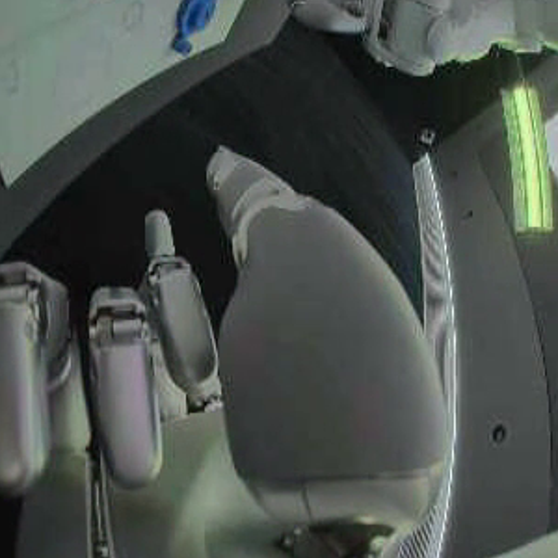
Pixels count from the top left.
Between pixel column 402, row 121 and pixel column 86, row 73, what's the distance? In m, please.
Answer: 3.196 meters
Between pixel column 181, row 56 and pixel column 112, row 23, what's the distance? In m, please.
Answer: 0.162 meters
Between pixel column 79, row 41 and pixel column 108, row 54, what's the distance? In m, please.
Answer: 0.043 meters
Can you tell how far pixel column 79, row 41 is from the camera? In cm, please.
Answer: 10.9 centimeters
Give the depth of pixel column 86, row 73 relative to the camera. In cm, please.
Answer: 13.7 centimeters
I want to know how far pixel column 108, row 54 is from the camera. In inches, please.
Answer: 5.8 inches
